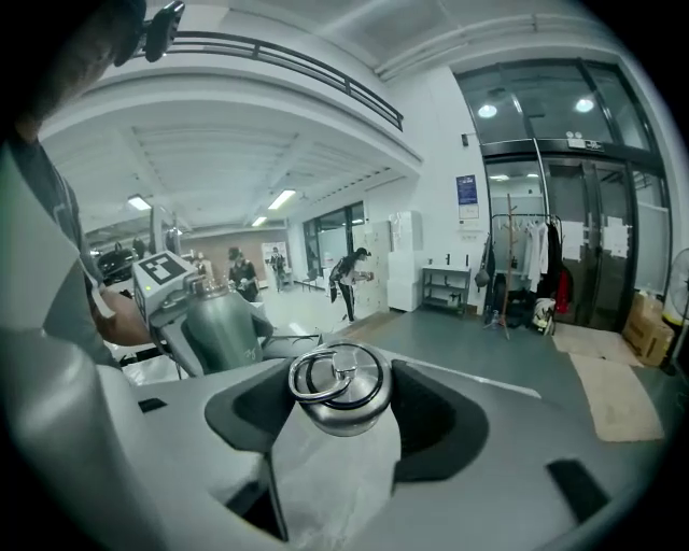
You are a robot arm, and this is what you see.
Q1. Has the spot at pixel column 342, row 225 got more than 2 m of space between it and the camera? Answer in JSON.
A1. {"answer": true}

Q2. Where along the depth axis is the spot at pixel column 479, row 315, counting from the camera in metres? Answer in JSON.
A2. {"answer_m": 2.19}

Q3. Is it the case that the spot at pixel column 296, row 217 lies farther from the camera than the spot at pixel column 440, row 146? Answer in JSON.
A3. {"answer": true}

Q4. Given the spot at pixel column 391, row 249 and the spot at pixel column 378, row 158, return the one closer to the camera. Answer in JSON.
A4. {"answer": "spot at pixel column 378, row 158"}

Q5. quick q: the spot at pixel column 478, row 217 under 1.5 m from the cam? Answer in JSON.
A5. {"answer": false}

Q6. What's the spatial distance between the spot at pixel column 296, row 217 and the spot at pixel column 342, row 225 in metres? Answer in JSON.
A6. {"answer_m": 1.90}

